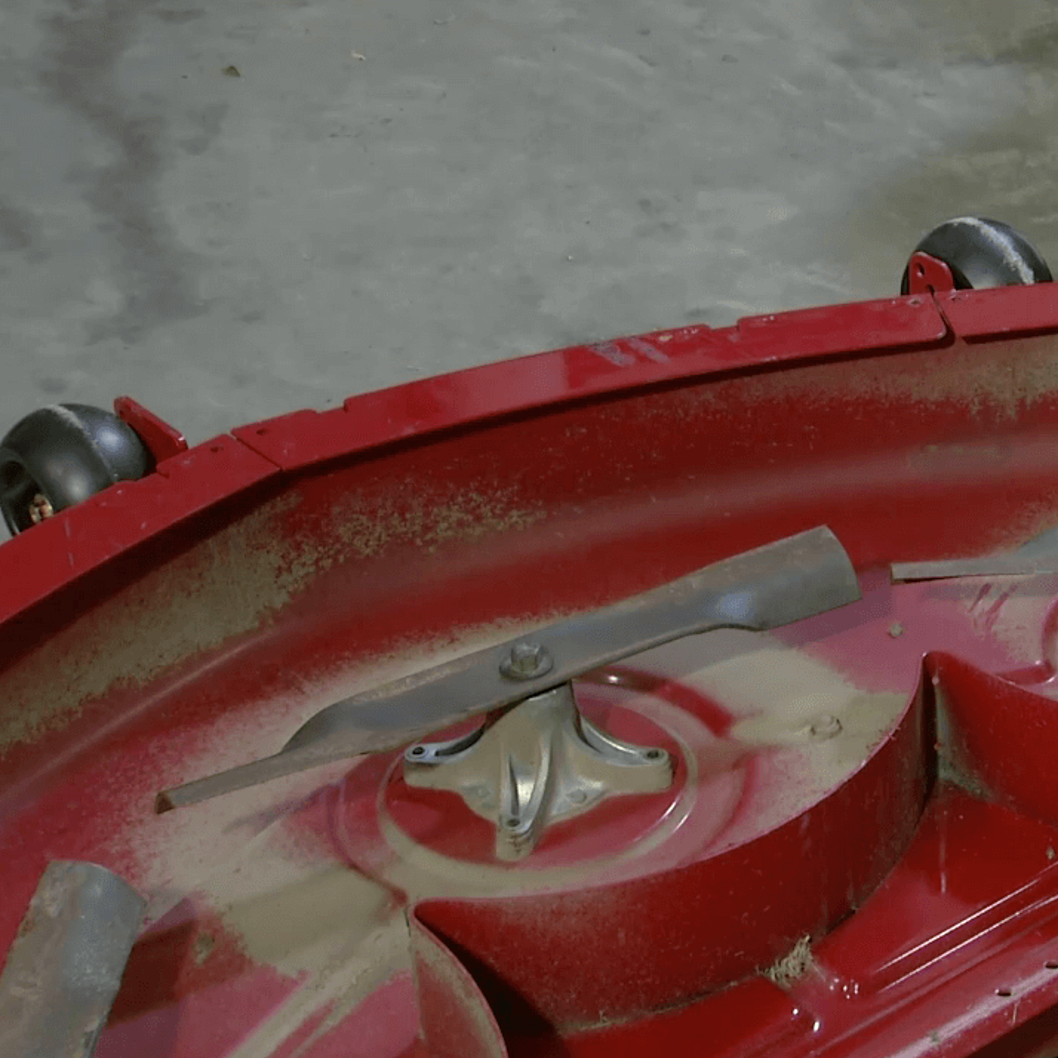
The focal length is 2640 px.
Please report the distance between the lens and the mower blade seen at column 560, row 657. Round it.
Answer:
Depth: 157 cm.
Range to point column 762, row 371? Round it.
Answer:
Maybe 179 cm.
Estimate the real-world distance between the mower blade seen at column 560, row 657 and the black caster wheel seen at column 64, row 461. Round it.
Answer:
The distance is about 45 cm.
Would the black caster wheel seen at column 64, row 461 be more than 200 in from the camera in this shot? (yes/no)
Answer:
No.
